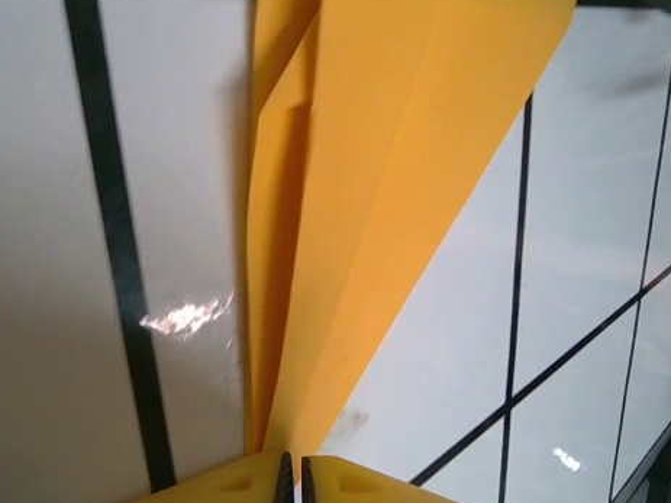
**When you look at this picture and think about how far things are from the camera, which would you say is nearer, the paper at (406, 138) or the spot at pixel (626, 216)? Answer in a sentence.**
The paper at (406, 138) is the nearer one.

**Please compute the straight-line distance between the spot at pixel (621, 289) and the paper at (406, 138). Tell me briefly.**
Looks like 141 millimetres.

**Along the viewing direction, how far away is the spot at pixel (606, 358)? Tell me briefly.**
211 millimetres from the camera.

